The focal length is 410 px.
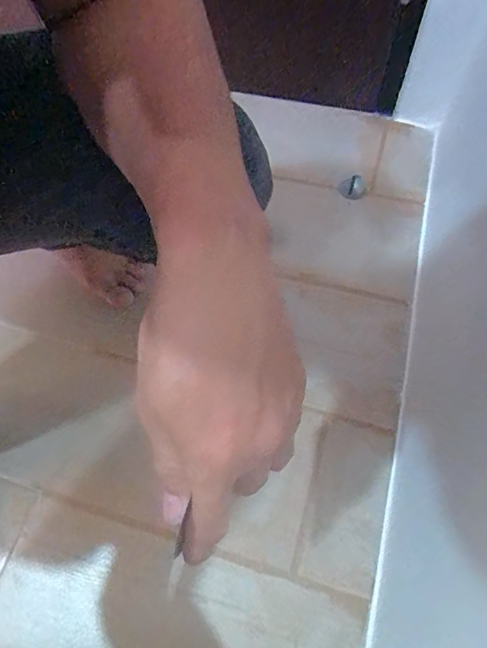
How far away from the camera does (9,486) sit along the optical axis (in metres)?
0.556

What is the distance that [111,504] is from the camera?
0.535 m

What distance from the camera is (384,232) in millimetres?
711

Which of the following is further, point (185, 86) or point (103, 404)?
point (103, 404)

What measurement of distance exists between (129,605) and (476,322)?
579 millimetres

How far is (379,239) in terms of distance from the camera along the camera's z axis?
0.707 metres

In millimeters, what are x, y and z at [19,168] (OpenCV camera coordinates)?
(-176, -122, 324)

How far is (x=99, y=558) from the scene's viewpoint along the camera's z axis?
1.676ft

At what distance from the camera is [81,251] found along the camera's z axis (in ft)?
2.186

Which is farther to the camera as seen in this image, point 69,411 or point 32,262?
point 32,262

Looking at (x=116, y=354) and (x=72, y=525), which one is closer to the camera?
(x=72, y=525)

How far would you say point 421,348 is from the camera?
0.716 m

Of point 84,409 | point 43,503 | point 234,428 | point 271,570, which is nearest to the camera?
point 234,428

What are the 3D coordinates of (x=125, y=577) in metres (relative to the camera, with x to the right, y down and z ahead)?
(-0.144, 0.311, 0.505)

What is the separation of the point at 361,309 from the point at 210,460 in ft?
1.677

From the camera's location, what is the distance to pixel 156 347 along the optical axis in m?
0.192

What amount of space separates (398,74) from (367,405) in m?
0.621

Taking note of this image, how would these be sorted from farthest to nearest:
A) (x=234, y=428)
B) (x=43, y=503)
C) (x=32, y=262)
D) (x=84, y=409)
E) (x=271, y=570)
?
(x=32, y=262), (x=84, y=409), (x=43, y=503), (x=271, y=570), (x=234, y=428)

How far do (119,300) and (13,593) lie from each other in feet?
1.335

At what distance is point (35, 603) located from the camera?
19.45 inches

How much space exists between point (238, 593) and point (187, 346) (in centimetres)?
42.9

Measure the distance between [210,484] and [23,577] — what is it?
47.0 centimetres

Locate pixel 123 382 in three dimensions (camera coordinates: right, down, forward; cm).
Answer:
(-17.9, 8.7, 61.4)
